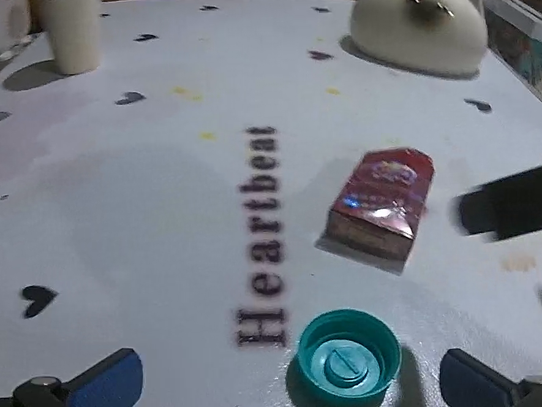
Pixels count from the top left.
After turning this image a quarter turn clockwise, is the cream cup @ (73, 24) below or above the teal bottle cap @ (350, 356)? -> above
Is it true that the cream cup @ (73, 24) is anywhere but the right half of the image? -> yes
With only the camera's flash lighting them and equally reflective surfaces, which should I tell someone will look brighter, the teal bottle cap @ (350, 356) or the cream cup @ (73, 24)? -> the teal bottle cap
Measuring sideways from the red shiny carton @ (382, 201), which edge of the frame, right or left, could a ruler reach in the shortest distance? -> right
Does the teal bottle cap @ (350, 356) fail to be farther from the lens than the cream cup @ (73, 24)? -> yes
